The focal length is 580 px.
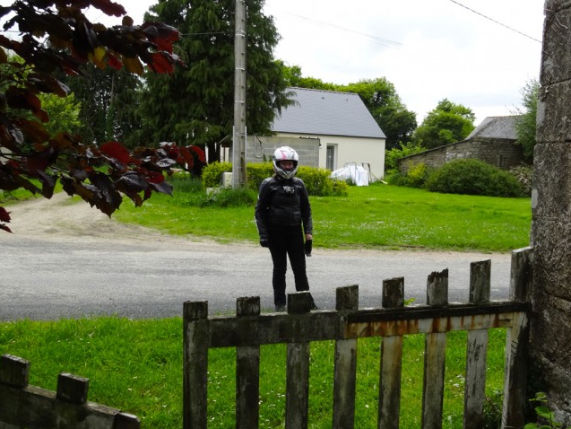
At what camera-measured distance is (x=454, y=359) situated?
195 inches

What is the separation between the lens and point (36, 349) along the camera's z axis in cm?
487

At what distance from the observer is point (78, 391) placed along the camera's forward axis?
215 centimetres

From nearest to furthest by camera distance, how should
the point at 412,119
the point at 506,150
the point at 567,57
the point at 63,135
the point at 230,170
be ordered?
1. the point at 63,135
2. the point at 567,57
3. the point at 230,170
4. the point at 506,150
5. the point at 412,119

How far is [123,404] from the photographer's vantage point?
3985 millimetres

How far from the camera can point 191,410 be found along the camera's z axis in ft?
8.42

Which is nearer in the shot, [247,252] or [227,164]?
[247,252]

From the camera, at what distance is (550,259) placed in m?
3.05

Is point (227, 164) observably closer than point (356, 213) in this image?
No

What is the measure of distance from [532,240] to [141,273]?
651 cm

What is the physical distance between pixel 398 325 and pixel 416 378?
1.90 meters

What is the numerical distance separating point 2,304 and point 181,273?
8.58ft

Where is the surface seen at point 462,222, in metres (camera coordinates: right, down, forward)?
(5.02, 0.22, 16.05)

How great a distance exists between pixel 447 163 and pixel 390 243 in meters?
19.2

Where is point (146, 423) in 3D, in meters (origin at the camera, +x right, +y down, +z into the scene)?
(-0.88, 1.32, 3.71)

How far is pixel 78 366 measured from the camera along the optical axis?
455cm

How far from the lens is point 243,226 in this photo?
13.6 m

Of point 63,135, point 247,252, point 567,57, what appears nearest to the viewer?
point 63,135

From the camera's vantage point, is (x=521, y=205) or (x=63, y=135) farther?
(x=521, y=205)

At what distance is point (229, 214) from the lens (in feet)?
51.4

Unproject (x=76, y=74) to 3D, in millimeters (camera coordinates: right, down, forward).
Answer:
(-755, -506, 2140)

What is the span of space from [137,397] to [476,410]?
230cm

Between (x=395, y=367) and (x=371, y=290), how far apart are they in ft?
16.3
